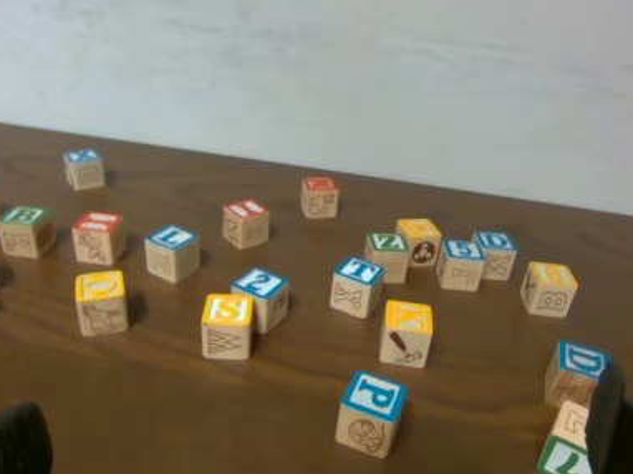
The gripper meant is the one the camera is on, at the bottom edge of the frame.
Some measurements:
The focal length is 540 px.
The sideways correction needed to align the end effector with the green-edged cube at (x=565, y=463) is 13.3cm right.
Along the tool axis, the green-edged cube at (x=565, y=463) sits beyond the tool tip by 14.4cm.
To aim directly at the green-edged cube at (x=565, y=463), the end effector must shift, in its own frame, down.
